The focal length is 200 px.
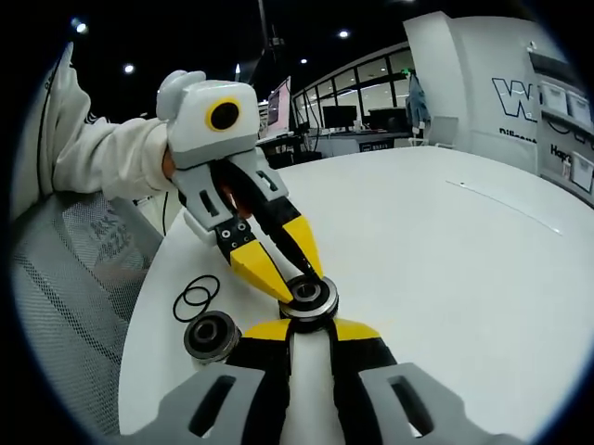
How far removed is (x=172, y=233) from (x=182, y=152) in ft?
0.881

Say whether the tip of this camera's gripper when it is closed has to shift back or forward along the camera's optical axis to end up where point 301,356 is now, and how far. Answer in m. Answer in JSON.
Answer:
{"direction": "back", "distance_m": 0.022}

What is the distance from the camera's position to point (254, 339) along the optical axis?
8.1cm

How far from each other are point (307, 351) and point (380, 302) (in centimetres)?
6.3

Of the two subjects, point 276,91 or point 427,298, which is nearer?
point 427,298

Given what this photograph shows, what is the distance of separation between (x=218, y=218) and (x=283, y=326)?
8.2 centimetres

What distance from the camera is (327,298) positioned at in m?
0.117

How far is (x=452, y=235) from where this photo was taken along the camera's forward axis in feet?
0.590

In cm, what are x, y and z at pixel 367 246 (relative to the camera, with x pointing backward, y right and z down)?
(-19.6, 6.2, 1.9)

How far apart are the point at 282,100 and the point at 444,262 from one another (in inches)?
31.91

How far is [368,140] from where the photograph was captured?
195.3 cm

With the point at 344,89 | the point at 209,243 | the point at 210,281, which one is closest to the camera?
the point at 209,243

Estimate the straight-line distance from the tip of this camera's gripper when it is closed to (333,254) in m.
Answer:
0.079

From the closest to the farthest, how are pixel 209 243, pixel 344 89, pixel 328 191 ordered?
pixel 209 243
pixel 328 191
pixel 344 89

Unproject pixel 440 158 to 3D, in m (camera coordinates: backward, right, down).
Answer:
(-0.555, 0.480, -0.250)

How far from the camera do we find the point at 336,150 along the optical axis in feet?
7.463

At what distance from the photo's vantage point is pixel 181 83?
97 mm

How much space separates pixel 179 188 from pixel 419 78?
2745 mm

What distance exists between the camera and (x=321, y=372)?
0.092m

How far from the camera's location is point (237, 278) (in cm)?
18.0

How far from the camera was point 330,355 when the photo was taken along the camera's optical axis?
0.328 ft

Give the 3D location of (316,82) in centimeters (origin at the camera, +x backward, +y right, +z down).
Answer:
(-412.6, 24.8, -382.6)

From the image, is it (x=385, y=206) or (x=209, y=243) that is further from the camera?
(x=385, y=206)

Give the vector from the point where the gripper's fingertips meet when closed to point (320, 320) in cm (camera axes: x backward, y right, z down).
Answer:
(1.4, 0.5, -0.5)

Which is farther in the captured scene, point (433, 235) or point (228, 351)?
point (433, 235)

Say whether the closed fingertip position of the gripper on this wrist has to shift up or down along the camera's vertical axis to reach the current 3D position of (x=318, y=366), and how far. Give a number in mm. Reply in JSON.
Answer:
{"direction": "down", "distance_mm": 21}

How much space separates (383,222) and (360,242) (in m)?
0.055
